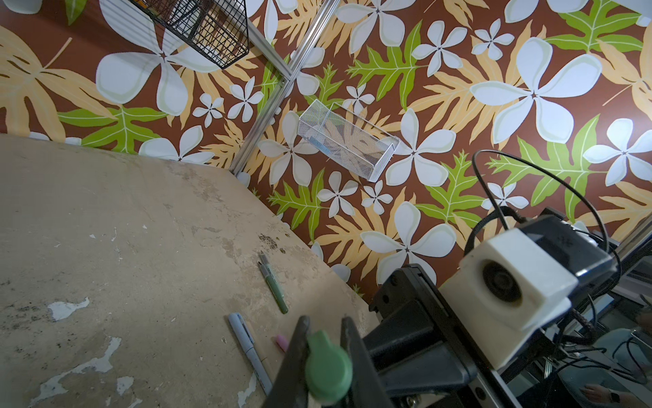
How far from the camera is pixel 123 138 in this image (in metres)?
0.527

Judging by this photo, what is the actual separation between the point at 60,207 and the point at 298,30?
0.729 metres

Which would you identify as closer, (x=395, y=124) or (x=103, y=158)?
(x=103, y=158)

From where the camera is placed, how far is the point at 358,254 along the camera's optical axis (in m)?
0.763

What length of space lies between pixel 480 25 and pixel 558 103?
0.280 m

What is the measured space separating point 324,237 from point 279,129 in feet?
1.337

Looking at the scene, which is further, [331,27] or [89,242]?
[331,27]

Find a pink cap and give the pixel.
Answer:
(282,342)

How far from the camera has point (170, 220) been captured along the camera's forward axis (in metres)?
0.435

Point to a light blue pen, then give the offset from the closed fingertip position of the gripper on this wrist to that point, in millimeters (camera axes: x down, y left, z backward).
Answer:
(247, 347), offset (140, 107, -226)

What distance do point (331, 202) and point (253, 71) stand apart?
0.458m

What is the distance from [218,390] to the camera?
0.266 m

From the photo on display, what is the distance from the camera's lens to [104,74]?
1.437 feet

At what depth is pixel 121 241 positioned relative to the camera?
33.6 centimetres

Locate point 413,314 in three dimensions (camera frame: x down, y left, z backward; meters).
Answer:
(0.069, -0.058, -0.149)

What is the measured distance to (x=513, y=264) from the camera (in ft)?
0.338

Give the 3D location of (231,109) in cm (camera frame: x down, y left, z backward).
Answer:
(-27.1, 29.6, -72.2)

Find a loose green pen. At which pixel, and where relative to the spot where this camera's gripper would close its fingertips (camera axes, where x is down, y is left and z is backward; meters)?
(273, 286), offset (0.108, 0.101, -0.366)

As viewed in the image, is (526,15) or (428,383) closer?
(428,383)

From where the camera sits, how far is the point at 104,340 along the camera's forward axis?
23.6 centimetres
